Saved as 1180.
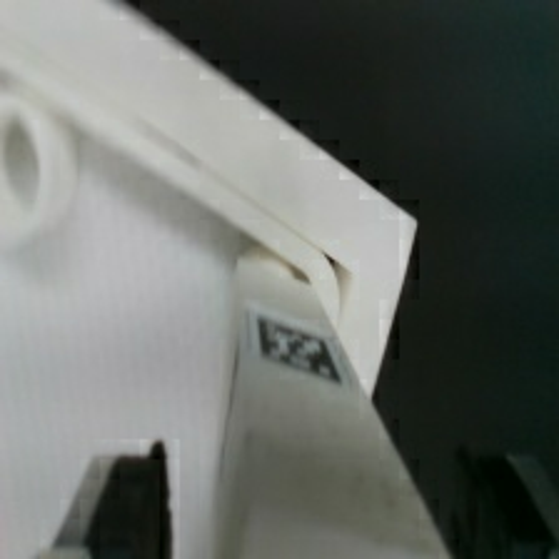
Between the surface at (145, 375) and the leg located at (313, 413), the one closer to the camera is the leg located at (313, 413).
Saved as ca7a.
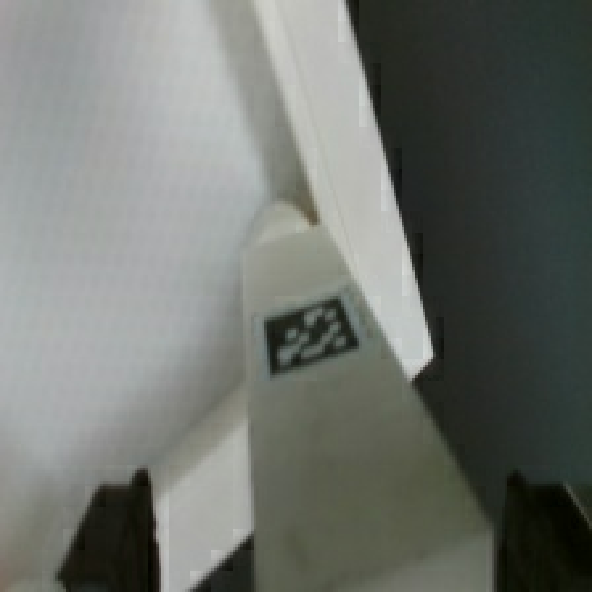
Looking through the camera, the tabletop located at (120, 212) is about 6.8 inches away.
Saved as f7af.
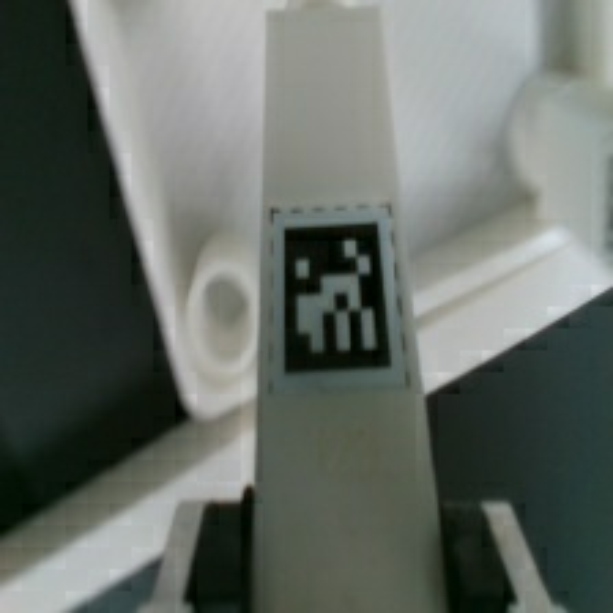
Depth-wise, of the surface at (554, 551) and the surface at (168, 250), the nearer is the surface at (168, 250).
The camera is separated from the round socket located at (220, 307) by 8.6 inches.
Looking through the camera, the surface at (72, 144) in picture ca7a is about 6.6 inches away.
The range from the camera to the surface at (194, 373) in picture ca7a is 7.4 inches.
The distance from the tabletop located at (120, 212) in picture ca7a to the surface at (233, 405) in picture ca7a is 2.6 inches.
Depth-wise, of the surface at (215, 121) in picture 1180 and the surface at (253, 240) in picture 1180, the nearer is the surface at (215, 121) in picture 1180.
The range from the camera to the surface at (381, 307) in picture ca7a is 6.6 inches.
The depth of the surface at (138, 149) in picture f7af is 8.0 inches.
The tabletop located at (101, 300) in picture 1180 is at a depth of 6.8 inches.
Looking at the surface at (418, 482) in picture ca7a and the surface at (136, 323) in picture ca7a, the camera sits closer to the surface at (418, 482) in picture ca7a.
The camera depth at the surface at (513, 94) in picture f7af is 8.7 inches.
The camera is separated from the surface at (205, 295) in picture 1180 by 7.0 inches.
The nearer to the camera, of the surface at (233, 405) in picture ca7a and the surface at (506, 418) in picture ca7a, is the surface at (233, 405) in picture ca7a.
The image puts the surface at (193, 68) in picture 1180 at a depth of 5.7 inches.
